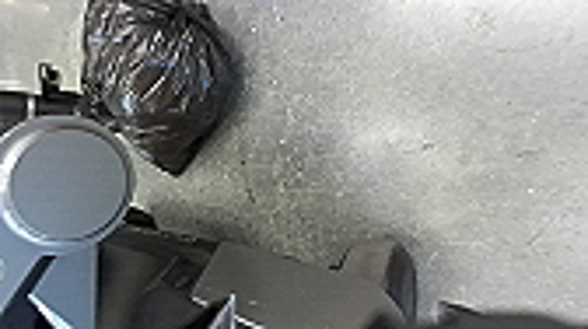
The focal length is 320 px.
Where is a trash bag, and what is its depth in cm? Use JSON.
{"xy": [159, 78], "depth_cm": 46.8}
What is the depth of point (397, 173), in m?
0.44
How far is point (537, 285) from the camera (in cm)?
35.9
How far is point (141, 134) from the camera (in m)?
0.54
